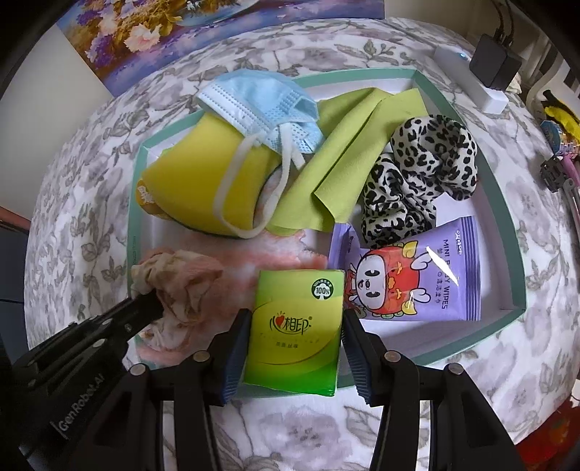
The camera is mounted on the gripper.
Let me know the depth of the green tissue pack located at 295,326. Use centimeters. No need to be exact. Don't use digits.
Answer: Ten centimetres
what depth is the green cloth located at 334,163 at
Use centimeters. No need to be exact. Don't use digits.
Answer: Twelve centimetres
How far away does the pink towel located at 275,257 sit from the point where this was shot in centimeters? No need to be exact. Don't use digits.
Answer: Twelve centimetres
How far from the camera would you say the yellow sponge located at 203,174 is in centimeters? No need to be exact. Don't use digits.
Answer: Ten centimetres
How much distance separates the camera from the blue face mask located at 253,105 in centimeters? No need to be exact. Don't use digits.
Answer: Ten centimetres
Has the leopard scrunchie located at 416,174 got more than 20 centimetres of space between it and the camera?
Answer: No
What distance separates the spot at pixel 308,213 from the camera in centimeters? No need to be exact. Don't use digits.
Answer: Thirteen centimetres
